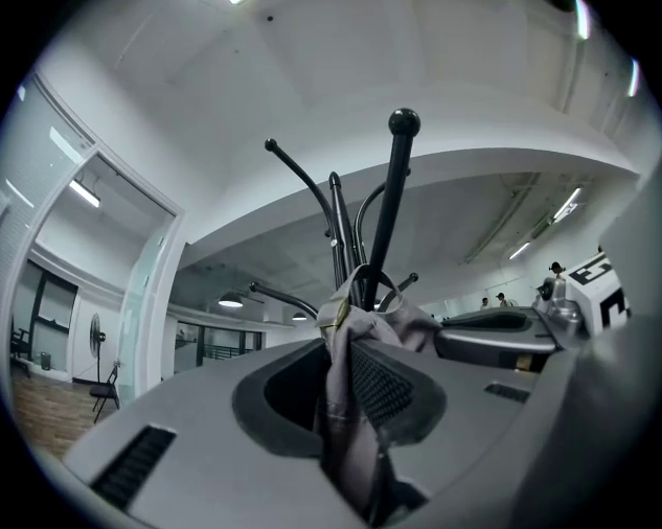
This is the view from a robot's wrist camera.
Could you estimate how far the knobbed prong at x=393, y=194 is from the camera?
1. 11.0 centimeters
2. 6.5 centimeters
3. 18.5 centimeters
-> 1
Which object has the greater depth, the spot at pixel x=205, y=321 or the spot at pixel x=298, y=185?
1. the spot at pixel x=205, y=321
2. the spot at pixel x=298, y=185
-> 1
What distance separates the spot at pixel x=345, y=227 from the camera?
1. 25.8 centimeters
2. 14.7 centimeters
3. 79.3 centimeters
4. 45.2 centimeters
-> 1
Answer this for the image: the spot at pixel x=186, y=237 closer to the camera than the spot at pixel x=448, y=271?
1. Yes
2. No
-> 1
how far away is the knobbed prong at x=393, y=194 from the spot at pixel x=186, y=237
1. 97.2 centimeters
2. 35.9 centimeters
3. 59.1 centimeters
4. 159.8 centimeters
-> 4
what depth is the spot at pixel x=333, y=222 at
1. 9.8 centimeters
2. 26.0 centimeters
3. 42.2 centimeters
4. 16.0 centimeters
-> 2
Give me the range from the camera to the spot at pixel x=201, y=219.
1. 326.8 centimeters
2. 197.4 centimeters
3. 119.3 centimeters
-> 3
